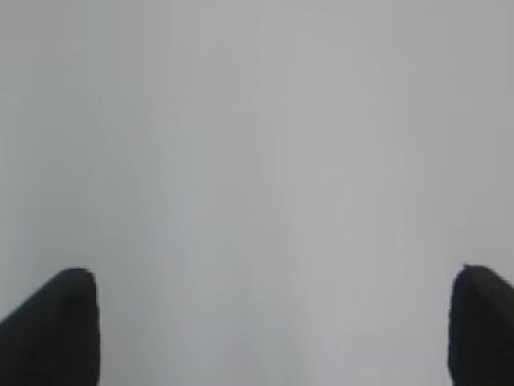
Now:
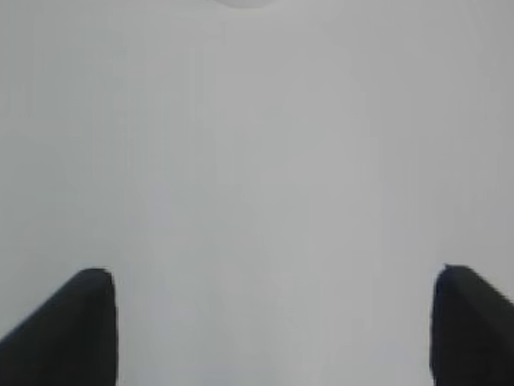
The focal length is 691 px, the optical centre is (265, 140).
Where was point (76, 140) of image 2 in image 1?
[103, 80]
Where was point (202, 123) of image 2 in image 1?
[234, 63]
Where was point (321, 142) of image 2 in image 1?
[360, 86]
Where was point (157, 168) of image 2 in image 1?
[187, 112]
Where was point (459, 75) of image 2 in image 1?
out of view
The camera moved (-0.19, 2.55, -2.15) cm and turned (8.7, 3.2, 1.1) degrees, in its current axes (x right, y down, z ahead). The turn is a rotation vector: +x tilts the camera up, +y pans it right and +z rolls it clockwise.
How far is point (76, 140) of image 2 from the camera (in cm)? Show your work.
Same point in image 1: (103, 80)
Lens distortion: small
Without the rotation = (103, 80) rotated by (-8.7, -3.2, -1.1) degrees = (62, 189)
Shift in y = 189 - 140 = 49 px
Pixels from centre = 189 - 140 = 49 px
Depth = (focal length · move down - pixels from centre · move ahead) / shift = (691 · 2.55 - 49 · (-2.15)) / 49 = (1762.05 - (-105.35)) / 49 = 1867.4 / 49 = 38.1 cm
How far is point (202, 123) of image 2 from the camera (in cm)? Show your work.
Same point in image 1: (234, 63)
Lens distortion: small
Without the rotation = (234, 63) rotated by (-8.7, -3.2, -1.1) degrees = (195, 169)
Shift in y = 169 - 123 = 46 px
Pixels from centre = 169 - 140 = 29 px
Depth = (focal length · move down - pixels from centre · move ahead) / shift = (691 · 2.55 - 29 · (-2.15)) / 46 = (1762.05 - (-62.35)) / 46 = 1824.4 / 46 = 39.7 cm
